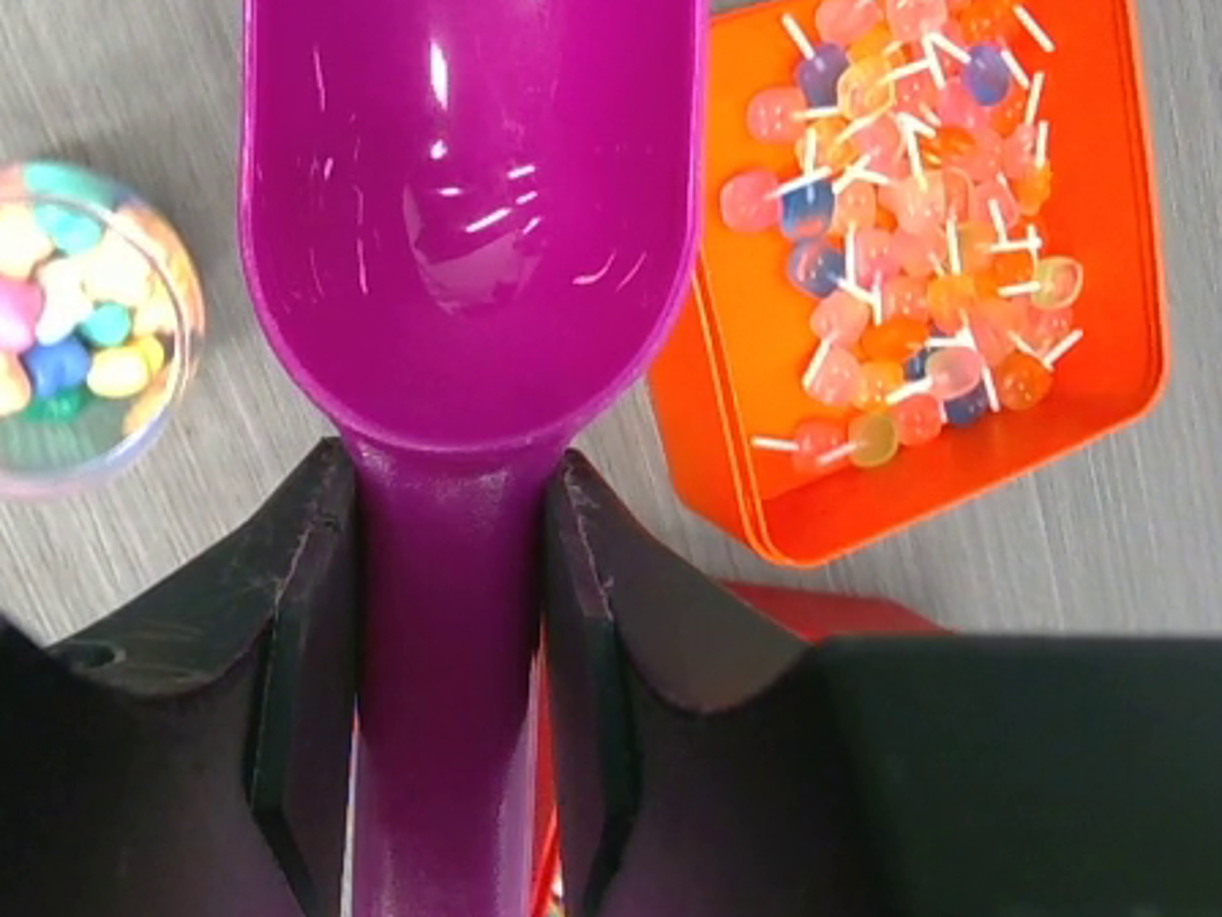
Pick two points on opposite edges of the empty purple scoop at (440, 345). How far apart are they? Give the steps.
Physical size ≈ 4.8 cm
Opposite edges: (269, 343), (656, 348)
Size in the image = √((656 - 269)² + (348 - 343)²) = 387 px
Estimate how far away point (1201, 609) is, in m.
0.510
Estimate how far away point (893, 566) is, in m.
0.446
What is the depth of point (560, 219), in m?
0.148
